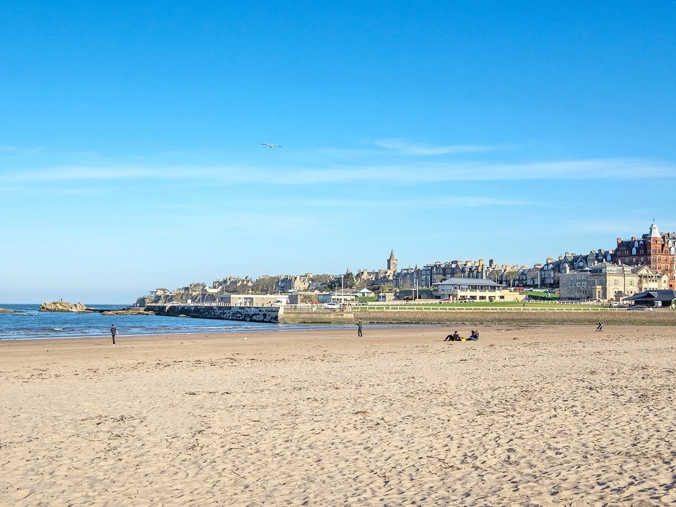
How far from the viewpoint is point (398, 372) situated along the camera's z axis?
796 inches

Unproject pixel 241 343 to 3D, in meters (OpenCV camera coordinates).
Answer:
(-5.42, 5.11, 38.37)

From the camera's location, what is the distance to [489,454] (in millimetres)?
9721

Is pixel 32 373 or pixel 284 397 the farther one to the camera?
pixel 32 373

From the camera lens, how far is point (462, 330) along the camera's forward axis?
55.7 metres

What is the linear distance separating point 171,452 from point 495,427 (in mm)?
5315

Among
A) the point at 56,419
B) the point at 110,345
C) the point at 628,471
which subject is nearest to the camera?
the point at 628,471

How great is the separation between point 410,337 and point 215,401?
30.8 metres

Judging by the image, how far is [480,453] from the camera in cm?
981

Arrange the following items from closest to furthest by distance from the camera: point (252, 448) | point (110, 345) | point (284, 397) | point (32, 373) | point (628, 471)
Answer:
1. point (628, 471)
2. point (252, 448)
3. point (284, 397)
4. point (32, 373)
5. point (110, 345)

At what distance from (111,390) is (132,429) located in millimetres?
5352

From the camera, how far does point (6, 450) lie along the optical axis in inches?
407

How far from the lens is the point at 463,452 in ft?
32.5

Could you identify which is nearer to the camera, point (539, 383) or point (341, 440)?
point (341, 440)

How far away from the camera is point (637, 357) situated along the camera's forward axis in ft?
80.1

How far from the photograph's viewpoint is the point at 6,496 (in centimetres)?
819

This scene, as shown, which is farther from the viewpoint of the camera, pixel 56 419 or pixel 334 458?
pixel 56 419

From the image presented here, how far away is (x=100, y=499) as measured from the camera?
8.03 metres

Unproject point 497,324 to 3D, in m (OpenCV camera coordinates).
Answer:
(16.33, 7.27, 69.59)

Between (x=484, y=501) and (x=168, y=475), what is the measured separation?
13.5ft

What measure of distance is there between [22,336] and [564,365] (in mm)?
40876

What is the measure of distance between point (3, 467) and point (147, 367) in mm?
14215

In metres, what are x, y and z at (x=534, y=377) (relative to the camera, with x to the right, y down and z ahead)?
(5.33, 3.35, 18.34)
